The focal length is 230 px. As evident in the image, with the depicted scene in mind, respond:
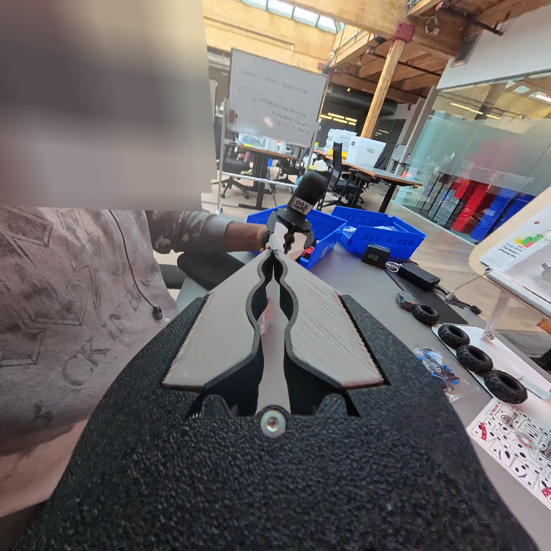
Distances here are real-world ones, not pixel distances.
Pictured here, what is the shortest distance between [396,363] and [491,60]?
21.245 feet

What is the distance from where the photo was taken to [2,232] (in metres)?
0.179

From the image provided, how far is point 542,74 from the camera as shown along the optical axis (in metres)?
3.282

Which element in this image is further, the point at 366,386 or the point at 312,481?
the point at 366,386

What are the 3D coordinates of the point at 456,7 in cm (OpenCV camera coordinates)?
(325.0, -481.2, 415.3)

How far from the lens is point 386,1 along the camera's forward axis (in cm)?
413.0

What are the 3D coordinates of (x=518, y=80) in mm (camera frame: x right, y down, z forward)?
(3771, -3027, 3589)

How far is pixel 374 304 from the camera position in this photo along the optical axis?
56.9 cm

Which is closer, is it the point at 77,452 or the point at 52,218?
the point at 77,452

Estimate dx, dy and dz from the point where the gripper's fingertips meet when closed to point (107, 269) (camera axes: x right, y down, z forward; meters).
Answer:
(-0.202, 0.007, 0.125)

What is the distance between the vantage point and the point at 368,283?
2.139 ft

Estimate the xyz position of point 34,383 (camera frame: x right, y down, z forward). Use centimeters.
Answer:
(-19.7, 8.8, 18.9)

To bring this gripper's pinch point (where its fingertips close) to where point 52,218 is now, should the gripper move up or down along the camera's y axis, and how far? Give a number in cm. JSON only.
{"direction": "up", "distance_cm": 4.0}

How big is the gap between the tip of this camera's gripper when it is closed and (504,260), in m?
0.522

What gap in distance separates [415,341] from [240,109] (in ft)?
8.283

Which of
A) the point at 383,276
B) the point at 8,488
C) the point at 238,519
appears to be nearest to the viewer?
the point at 238,519

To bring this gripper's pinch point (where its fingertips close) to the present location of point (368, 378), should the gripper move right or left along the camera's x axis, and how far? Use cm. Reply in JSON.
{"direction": "right", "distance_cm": 2.6}

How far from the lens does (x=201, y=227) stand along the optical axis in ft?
1.711

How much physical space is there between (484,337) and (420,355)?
0.205 m

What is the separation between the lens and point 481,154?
4.045m

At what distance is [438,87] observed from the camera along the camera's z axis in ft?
16.310

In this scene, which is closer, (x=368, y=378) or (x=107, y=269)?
(x=368, y=378)

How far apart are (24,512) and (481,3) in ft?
23.358

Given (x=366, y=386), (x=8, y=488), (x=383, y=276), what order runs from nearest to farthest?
(x=366, y=386), (x=8, y=488), (x=383, y=276)

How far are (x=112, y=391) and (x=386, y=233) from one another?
0.862m

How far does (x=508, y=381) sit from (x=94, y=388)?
2.029 feet

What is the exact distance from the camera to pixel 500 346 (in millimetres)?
512
